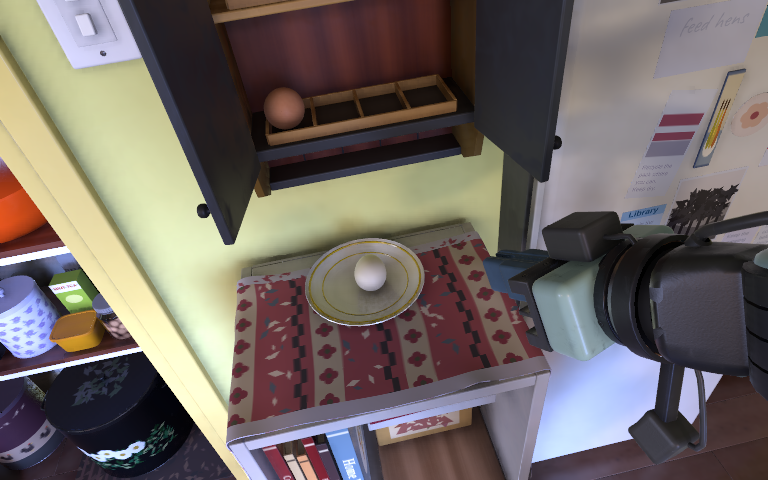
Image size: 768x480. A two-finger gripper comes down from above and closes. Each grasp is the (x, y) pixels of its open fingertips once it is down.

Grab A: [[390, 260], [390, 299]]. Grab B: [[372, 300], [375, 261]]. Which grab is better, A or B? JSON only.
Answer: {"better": "B", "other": "slips"}

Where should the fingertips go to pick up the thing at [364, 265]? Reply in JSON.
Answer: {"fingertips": [[348, 284], [394, 275]]}

